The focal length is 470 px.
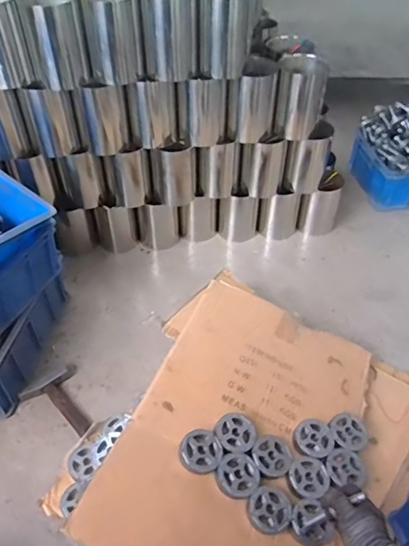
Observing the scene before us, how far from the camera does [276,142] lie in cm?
128.7

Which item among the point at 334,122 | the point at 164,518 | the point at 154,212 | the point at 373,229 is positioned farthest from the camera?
the point at 334,122

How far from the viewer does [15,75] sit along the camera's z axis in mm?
1112

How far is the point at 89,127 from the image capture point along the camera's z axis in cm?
119.2

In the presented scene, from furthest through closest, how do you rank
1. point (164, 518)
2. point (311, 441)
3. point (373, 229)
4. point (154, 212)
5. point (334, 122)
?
point (334, 122) > point (373, 229) > point (154, 212) > point (311, 441) > point (164, 518)

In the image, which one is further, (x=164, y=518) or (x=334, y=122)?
(x=334, y=122)

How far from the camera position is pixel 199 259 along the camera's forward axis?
151.5 centimetres

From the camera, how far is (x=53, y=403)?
1028 millimetres

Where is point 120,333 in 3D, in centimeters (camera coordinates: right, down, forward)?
(-21.6, 15.8, 120.0)

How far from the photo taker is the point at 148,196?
4.405 ft

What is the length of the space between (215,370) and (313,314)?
0.414 m

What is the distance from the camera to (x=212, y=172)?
1336 millimetres

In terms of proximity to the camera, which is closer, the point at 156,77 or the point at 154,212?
the point at 156,77

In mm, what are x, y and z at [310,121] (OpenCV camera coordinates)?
(280, -393, 1292)

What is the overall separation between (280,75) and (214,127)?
20.0 cm

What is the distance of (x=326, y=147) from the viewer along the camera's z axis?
1354 millimetres

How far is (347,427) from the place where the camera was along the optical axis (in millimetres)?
945

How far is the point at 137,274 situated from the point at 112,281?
79 millimetres

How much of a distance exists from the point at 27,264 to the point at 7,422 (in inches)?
13.74

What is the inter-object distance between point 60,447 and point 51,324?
13.38 inches

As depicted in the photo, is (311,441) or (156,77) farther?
(156,77)

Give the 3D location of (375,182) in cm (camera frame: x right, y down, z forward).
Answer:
(57.3, -29.6, 161.9)

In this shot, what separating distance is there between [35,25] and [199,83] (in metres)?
0.372
